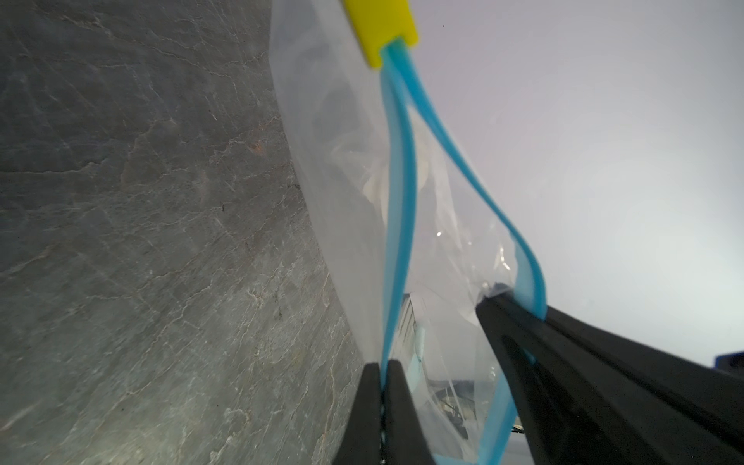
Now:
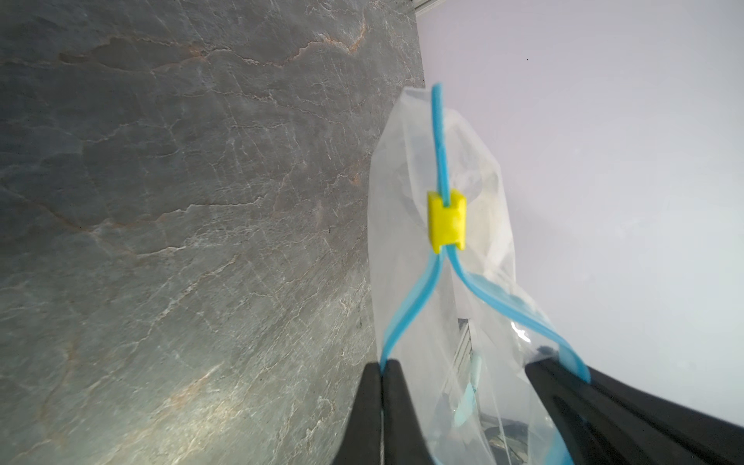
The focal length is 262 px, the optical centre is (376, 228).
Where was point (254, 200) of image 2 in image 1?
[80, 167]
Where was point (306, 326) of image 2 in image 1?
[197, 327]
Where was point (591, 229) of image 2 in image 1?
[508, 192]
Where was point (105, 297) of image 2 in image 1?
out of view
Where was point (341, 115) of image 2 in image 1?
[228, 67]
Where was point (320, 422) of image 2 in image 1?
[231, 439]
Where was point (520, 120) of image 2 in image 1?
[440, 89]
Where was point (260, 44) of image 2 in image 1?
out of view
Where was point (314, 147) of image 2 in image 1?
[188, 103]
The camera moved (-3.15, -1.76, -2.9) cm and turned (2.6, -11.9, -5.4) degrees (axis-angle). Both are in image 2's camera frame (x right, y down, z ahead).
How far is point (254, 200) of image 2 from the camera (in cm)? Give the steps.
Match in image 1: (80, 167)
Lens distortion: small
With the camera's turn undone = (80, 167) rotated by (-2.6, 11.9, 5.4) degrees = (188, 169)
Disparity in x = 188 − 254 = -66 px
Pixels from centre = 188 − 376 = -188 px
Depth = (focal length × move right − pixels from centre × move ahead) / disparity = (262 × (-3.15) − (-188) × (-2.9)) / (-66) = (-825.3 − 545.2) / (-66) = -1370.5 / (-66) = 20.8 cm
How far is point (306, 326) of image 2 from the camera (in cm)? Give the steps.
Match in image 1: (197, 327)
Lens distortion: small
With the camera's turn undone = (197, 327) rotated by (-2.6, 11.9, 5.4) degrees = (258, 316)
Disparity in x = 258 − 306 = -48 px
Pixels from centre = 258 − 376 = -118 px
Depth = (focal length × move right − pixels from centre × move ahead) / disparity = (262 × (-3.15) − (-118) × (-2.9)) / (-48) = (-825.3 − 342.2) / (-48) = -1167.5 / (-48) = 24.3 cm
